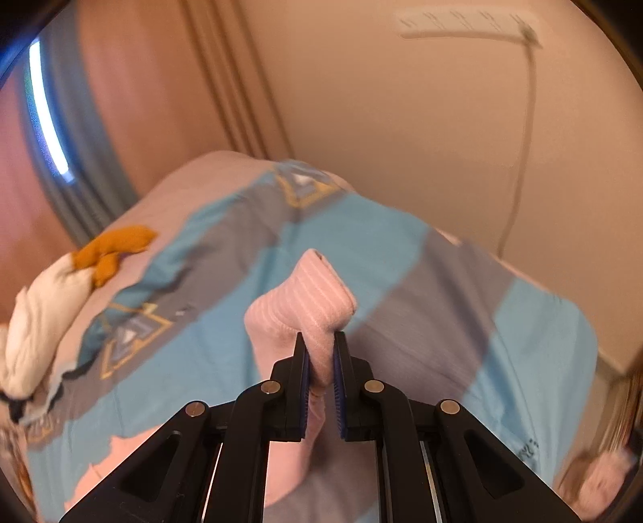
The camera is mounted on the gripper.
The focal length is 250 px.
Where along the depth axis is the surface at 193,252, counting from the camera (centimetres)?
The camera is 48.1 cm from the surface at 193,252.
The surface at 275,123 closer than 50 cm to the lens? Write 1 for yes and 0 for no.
0
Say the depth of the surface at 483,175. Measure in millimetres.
Its depth is about 572 mm.
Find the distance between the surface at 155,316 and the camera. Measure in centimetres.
Somewhere near 44.7 cm.
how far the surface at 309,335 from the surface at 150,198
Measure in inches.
Best guess: 43.9 in.
